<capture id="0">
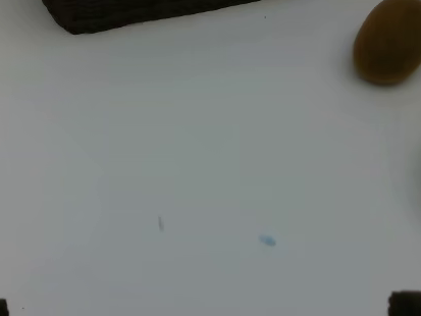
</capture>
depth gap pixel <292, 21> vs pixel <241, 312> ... 17.0cm
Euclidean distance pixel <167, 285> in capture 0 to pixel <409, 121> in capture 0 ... 23.0cm
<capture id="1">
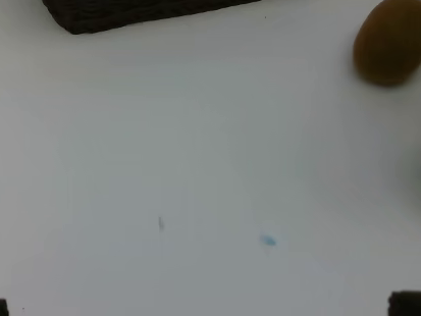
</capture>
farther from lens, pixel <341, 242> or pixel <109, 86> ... pixel <109, 86>
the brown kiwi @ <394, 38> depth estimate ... 47.3cm
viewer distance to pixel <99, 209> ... 41.6cm
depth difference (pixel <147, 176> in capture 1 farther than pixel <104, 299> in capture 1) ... 5.9cm
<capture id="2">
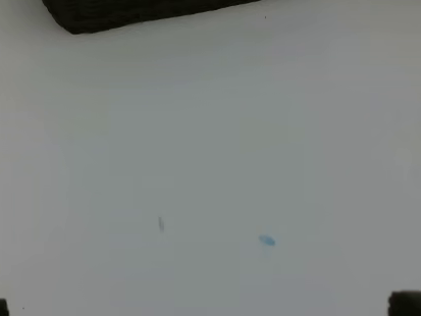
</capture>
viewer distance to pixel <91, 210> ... 41.5cm
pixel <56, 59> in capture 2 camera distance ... 50.1cm
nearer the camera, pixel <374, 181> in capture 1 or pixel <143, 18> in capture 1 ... pixel <374, 181> in capture 1
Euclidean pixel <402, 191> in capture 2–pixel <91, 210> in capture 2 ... 21.6cm
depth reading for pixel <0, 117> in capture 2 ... 45.9cm
